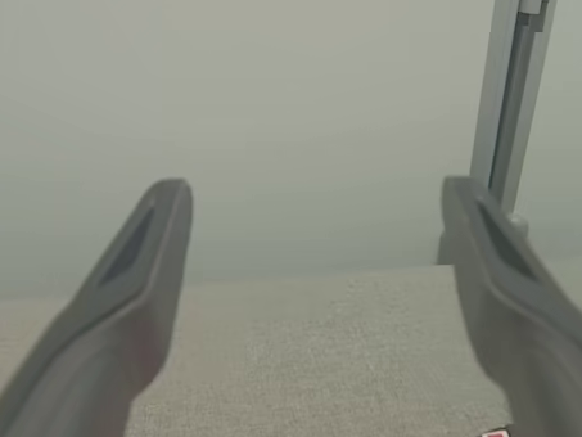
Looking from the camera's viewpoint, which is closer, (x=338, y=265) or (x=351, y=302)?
(x=351, y=302)

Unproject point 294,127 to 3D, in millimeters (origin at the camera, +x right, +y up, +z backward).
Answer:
(5, 94, -653)

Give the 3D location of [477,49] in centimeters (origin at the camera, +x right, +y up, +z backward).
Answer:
(19.7, 17.8, -64.4)

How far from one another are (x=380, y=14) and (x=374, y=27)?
0.014 metres

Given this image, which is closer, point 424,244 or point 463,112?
point 463,112

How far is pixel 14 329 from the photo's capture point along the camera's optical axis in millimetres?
384

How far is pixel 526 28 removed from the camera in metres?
0.651

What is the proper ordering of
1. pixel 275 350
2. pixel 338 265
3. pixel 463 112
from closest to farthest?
pixel 275 350 < pixel 463 112 < pixel 338 265

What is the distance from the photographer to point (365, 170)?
691 millimetres

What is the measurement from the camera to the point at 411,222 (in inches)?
28.96

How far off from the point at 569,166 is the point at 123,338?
0.753m

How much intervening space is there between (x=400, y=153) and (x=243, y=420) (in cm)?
43.9

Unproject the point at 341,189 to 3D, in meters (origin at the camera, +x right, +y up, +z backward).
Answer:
(0.056, 0.032, -0.697)

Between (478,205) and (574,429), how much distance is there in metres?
0.040

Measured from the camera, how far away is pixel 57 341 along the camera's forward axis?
0.256ft

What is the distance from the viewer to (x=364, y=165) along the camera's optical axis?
2.257 ft

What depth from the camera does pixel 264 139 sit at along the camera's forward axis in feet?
2.142

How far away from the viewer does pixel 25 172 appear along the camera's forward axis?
2.061ft

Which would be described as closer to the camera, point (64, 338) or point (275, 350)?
point (64, 338)

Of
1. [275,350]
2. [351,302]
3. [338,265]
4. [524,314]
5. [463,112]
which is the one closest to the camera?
[524,314]

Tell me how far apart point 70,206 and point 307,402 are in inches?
16.46

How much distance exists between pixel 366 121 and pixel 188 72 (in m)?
0.192

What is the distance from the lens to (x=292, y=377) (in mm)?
335
